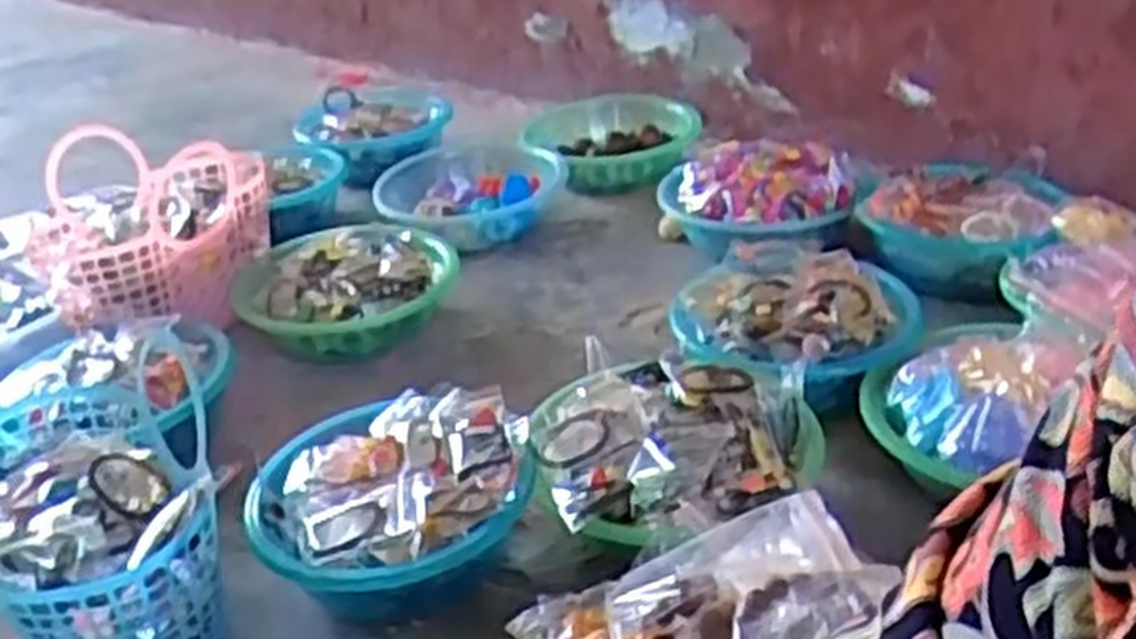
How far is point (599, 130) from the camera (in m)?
1.584
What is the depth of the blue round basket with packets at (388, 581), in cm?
95.9
